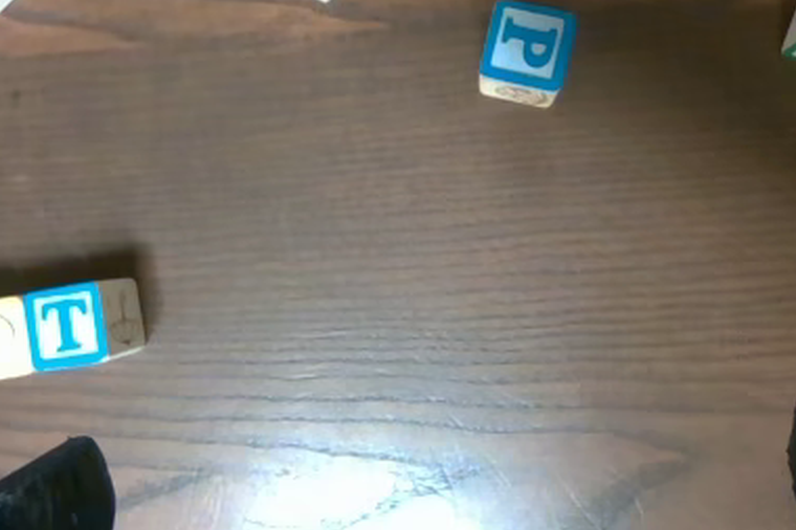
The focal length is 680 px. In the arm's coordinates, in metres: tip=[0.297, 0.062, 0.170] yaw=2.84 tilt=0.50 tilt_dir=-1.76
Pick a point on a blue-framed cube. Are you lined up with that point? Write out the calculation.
Blue-framed cube: at (533, 30)
Spot straight below the gripper: (468, 350)
Gap right in the picture ≈ 0.024 m
Gap up in the picture ≈ 0.118 m
Picture right, in the arm's axes = (cos(yaw), sin(yaw)) = (cos(2.84), sin(2.84)) = (-0.955, 0.297)
Picture up, in the arm's axes = (-sin(yaw), cos(yaw)) = (-0.297, -0.955)
Move = gap right × picture right + gap up × picture up = 0.024 × (-0.955, 0.297) + 0.118 × (-0.297, -0.955) = (-0.058, -0.106) m
Goal = tip + move = (0.297, 0.062) + (-0.058, -0.106) = (0.239, -0.044) m
Distance to move = √((-0.058)² + (-0.106)²) = 0.121 m
Lined up (within 0.02 m)? 0.121 ≥ 0.02, so no
